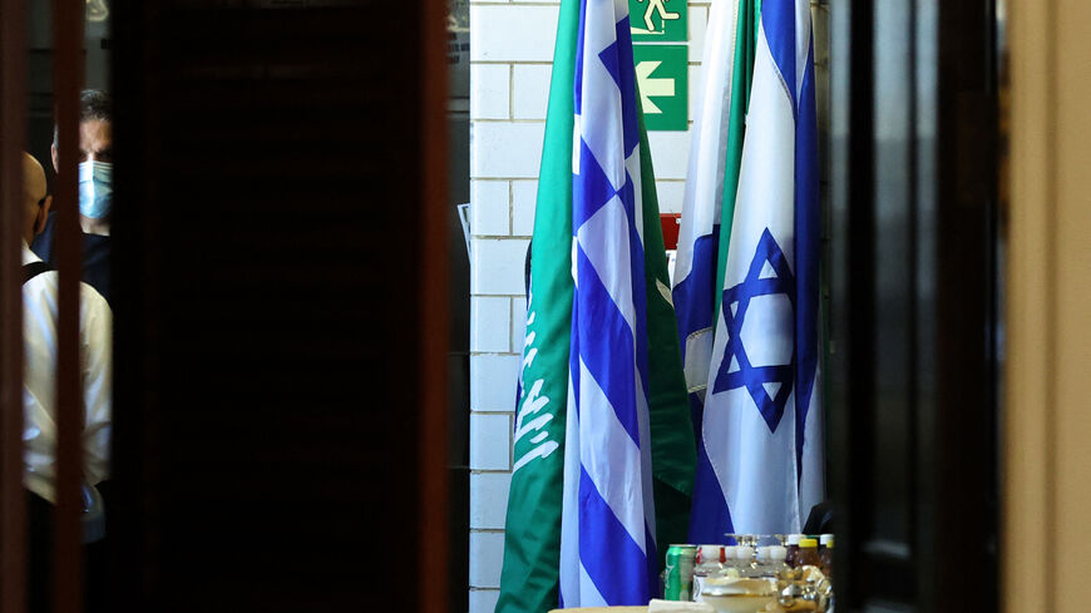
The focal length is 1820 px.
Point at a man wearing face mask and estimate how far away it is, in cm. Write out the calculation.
Position in the image: (90, 192)
Edge pixels: (85, 282), (95, 89)
Size in the image = sqrt((95 - 85)^2 + (282 - 89)^2) = 193 px
Actual size: about 31.4 cm
Distance from the camera = focal length * actual size / size in the image = 1820 * 31.4 / 193 = 296.1 cm
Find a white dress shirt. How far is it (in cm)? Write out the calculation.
Position in the image: (48, 384)
Edge pixels: (25, 243), (55, 499)
Size in the image = sqrt((55 - 25)^2 + (499 - 243)^2) = 258 px
Actual size: about 41.3 cm
Distance from the camera = focal length * actual size / size in the image = 1820 * 41.3 / 258 = 291.3 cm
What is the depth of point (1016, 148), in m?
3.31
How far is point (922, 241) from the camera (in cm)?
345.6
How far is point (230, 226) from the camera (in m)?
2.84
